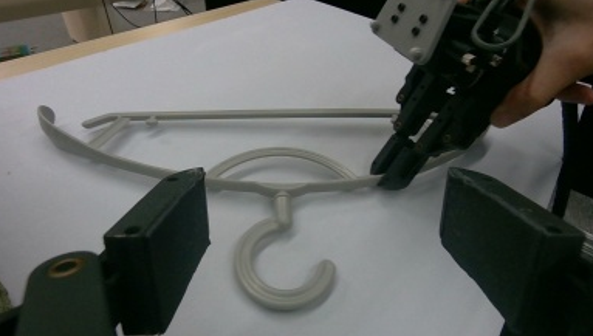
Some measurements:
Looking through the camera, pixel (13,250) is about 215 millimeters away.
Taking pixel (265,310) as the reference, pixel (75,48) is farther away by 269 millimeters.
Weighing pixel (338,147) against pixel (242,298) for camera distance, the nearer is pixel (242,298).
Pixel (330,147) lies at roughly 317 millimeters from the camera.
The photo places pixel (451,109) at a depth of 226 millimeters.
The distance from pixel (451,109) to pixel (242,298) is 183 millimeters.
